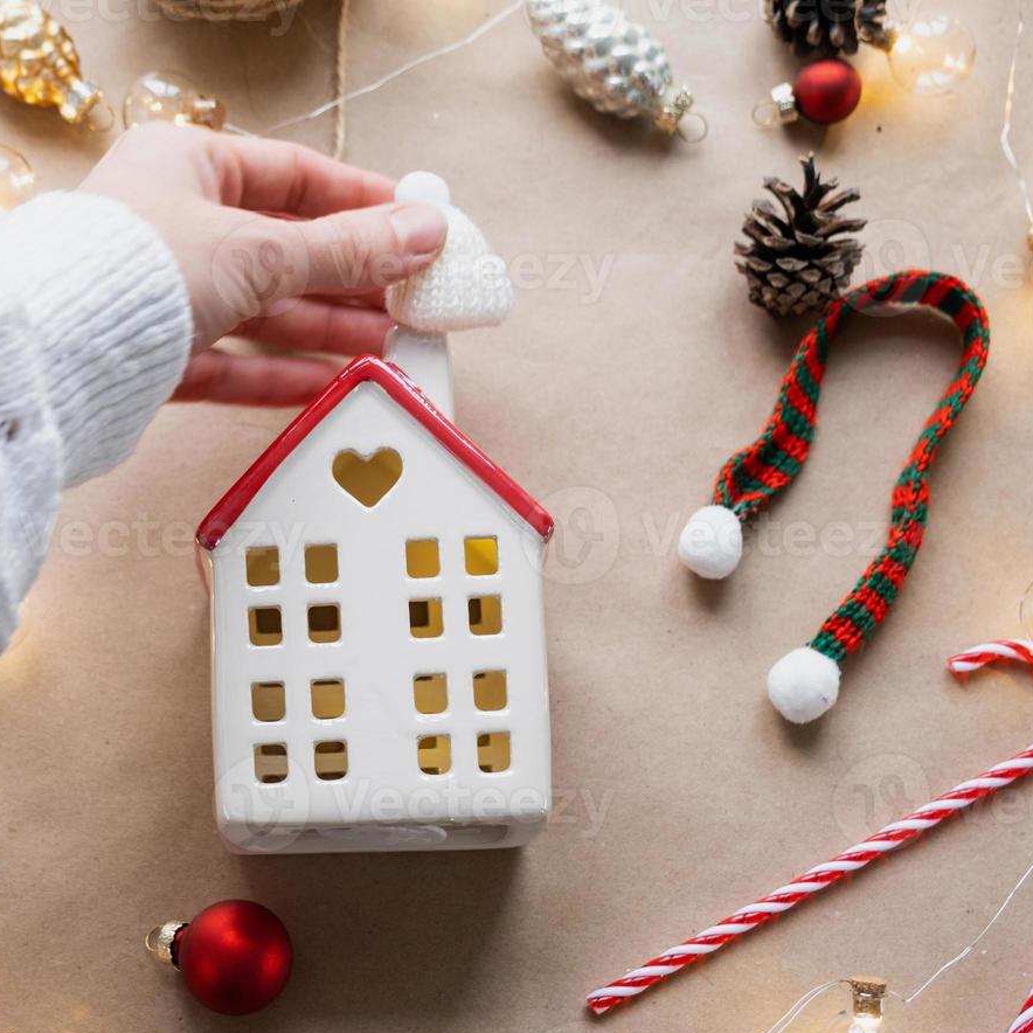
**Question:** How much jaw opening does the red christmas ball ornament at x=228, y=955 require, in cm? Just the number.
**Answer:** 3.1

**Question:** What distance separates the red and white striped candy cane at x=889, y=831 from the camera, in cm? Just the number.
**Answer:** 52.9

